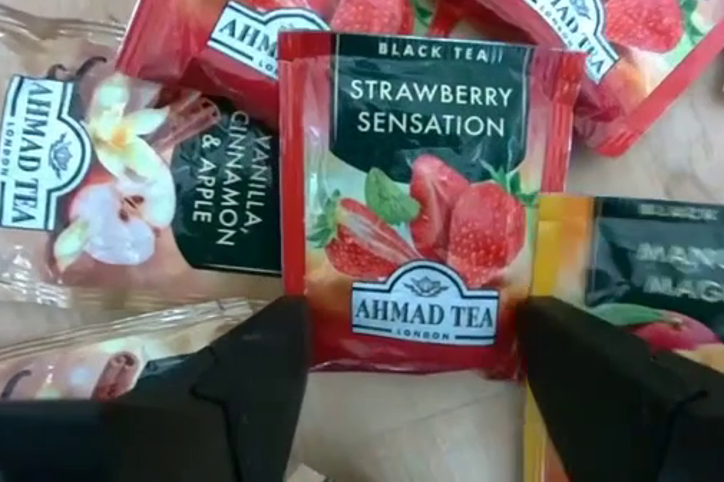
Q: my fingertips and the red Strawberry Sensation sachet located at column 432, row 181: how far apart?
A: The gap is 3.4 centimeters.
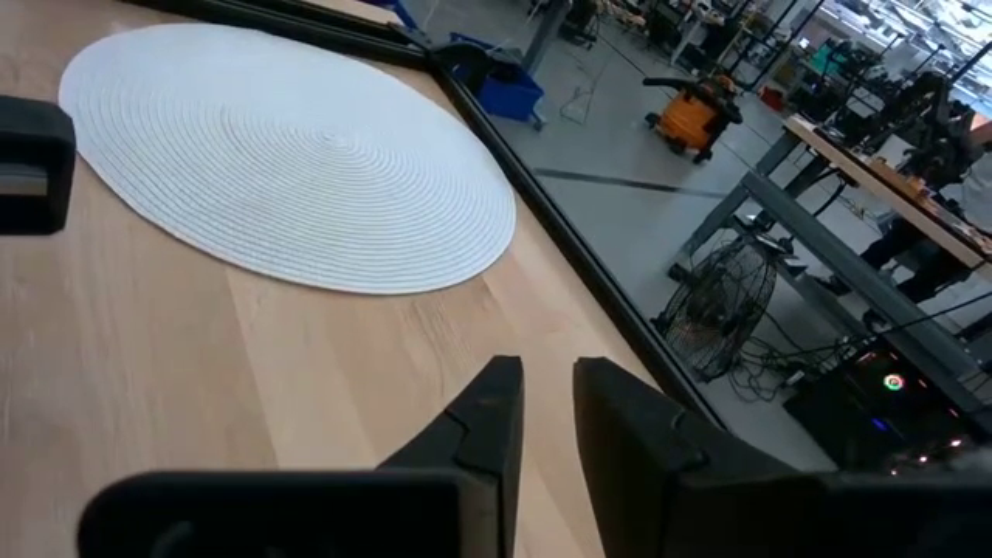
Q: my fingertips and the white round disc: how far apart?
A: The gap is 36.9 centimeters.
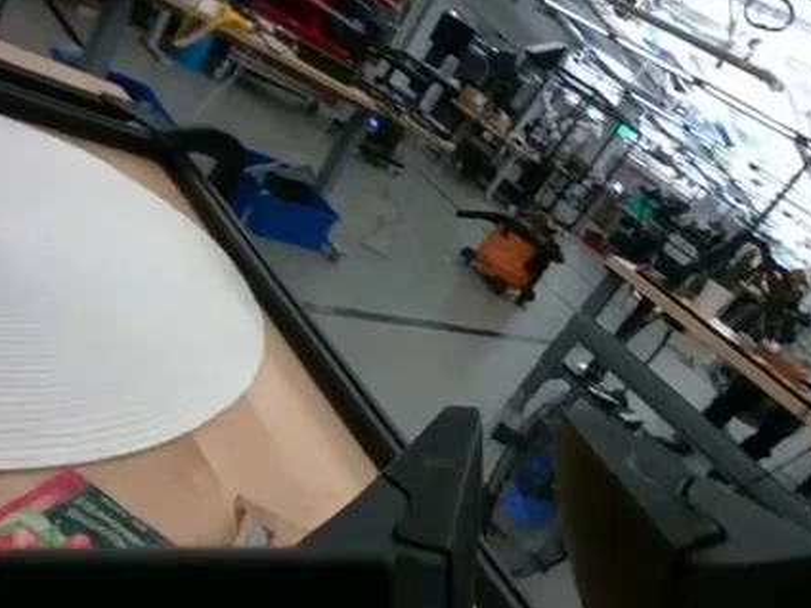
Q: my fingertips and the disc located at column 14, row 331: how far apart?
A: The gap is 31.1 centimeters.
